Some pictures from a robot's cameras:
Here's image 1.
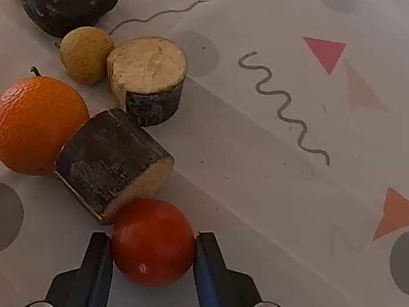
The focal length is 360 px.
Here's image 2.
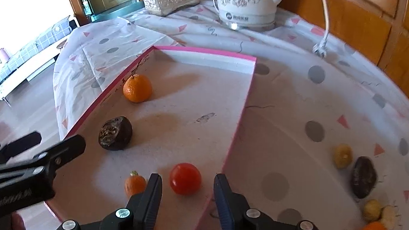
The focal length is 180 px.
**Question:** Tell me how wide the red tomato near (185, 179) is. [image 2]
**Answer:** 2.9 cm

